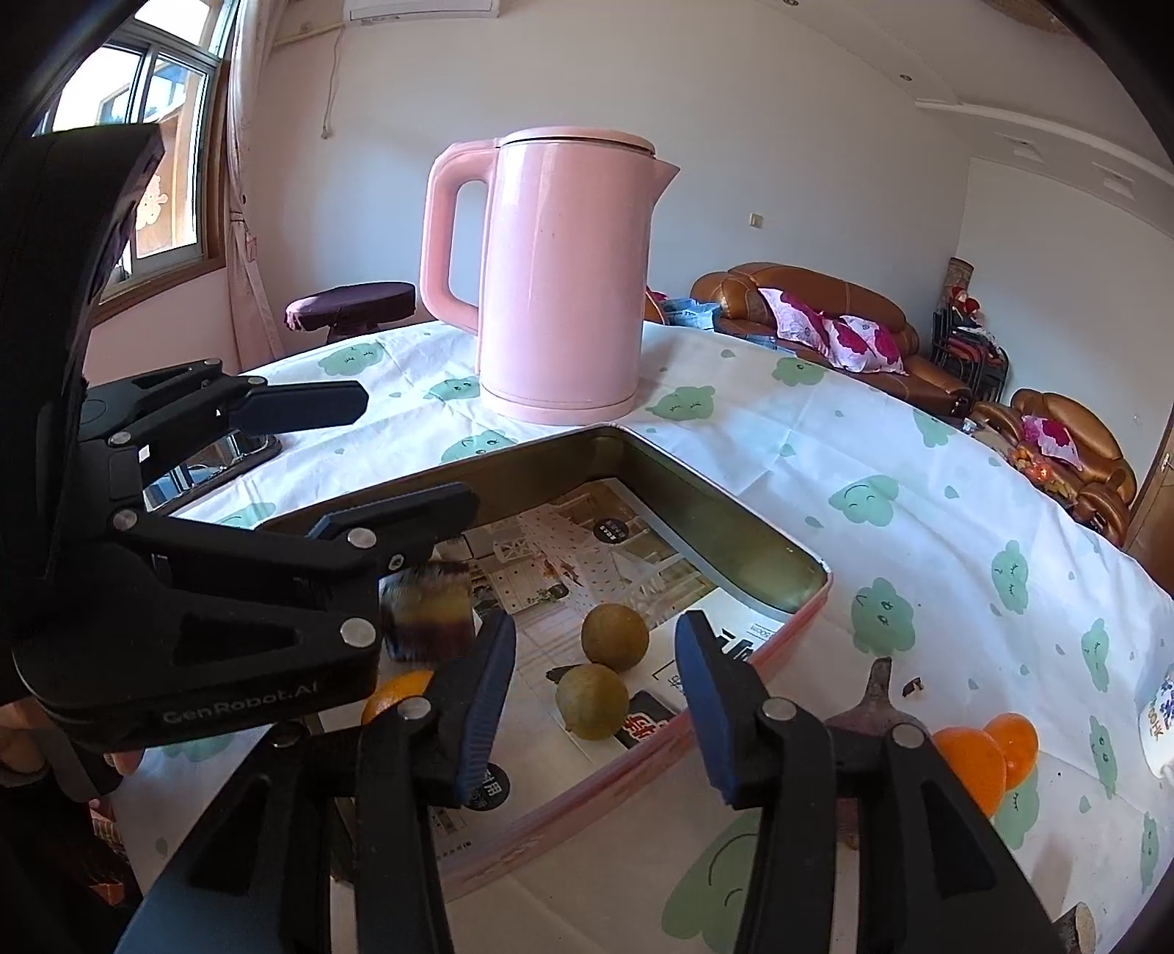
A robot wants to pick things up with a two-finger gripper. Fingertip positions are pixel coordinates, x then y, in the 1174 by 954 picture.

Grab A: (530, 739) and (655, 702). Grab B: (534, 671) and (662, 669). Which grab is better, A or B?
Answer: A

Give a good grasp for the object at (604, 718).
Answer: [[519, 740], [660, 688]]

